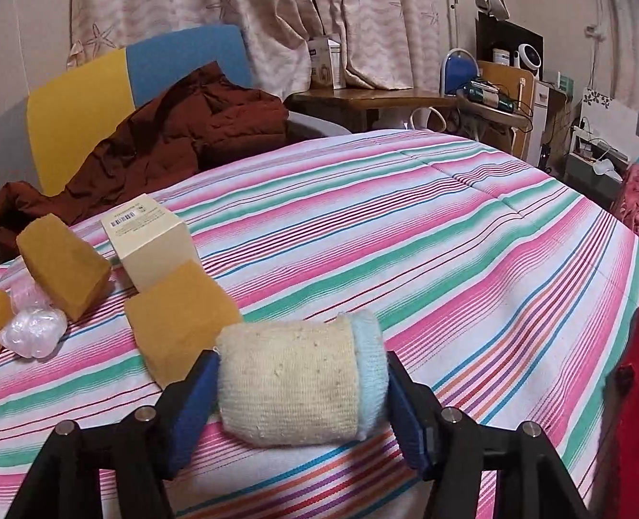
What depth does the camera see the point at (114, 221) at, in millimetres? 193 millimeters
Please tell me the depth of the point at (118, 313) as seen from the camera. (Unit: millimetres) 181 millimeters
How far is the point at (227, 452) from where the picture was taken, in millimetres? 107 millimeters
